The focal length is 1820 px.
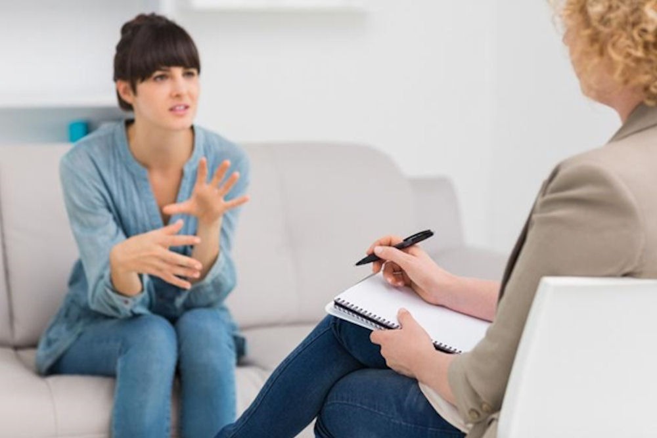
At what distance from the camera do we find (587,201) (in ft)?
6.48

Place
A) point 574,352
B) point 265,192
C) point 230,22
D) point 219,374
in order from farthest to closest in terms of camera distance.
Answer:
point 230,22 > point 265,192 > point 219,374 > point 574,352

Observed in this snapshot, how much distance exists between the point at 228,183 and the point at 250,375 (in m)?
0.45

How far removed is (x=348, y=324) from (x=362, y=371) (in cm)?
9

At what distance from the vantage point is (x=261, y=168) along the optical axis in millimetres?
4462

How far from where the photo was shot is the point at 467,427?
2310 mm

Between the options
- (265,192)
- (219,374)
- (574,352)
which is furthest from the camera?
(265,192)

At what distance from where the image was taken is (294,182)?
4.48 metres

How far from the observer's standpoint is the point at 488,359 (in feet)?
7.03

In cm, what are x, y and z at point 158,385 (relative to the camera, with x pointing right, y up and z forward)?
(-32, -31, 343)

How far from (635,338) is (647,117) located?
261mm

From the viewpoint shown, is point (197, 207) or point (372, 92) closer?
point (197, 207)

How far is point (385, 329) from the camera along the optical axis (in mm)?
2497

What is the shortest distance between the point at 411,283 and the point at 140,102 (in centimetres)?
114

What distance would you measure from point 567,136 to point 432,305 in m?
3.03

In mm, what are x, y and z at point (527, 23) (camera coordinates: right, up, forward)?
(637, 626, 5851)

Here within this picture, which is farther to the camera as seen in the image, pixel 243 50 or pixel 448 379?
pixel 243 50

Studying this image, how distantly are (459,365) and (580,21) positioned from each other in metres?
0.44

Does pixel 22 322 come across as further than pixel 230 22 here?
No

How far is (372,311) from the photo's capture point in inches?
101

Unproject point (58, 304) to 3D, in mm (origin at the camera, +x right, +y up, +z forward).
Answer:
(-604, -191, 4084)

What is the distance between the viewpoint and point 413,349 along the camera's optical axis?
7.92ft

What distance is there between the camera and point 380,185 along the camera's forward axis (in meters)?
4.58
